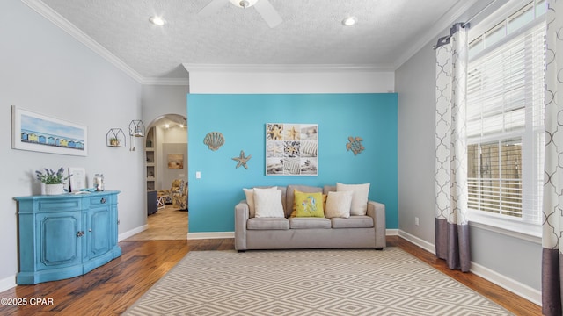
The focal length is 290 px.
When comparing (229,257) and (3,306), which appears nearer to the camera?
(3,306)

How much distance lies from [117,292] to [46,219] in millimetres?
1109

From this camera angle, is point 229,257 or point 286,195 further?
point 286,195

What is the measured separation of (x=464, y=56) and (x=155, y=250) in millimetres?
4608

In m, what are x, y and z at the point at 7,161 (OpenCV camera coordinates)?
(-2.63, 0.03, 2.73)

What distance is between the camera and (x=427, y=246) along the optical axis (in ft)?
12.9

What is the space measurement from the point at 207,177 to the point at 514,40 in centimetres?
433

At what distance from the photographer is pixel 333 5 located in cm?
314

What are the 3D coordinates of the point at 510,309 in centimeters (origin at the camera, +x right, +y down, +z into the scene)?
(180, 120, 225)

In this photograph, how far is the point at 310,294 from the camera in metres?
2.53

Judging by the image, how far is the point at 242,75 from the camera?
16.3 feet

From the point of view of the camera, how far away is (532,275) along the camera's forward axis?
237cm

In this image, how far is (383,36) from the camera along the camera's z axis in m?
3.90

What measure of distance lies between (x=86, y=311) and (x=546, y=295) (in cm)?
346

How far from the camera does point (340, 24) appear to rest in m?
3.55

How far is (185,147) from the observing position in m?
10.4

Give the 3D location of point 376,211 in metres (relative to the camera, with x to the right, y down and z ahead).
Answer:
(1.32, 0.76, 3.99)

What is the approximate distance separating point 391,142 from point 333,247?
7.09ft

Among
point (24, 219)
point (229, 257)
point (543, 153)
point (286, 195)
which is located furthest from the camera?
point (286, 195)

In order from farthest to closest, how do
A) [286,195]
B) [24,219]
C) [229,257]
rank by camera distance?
[286,195] > [229,257] > [24,219]

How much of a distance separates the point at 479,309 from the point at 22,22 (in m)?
4.99

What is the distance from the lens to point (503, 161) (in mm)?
2727

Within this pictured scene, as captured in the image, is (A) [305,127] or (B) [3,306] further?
(A) [305,127]
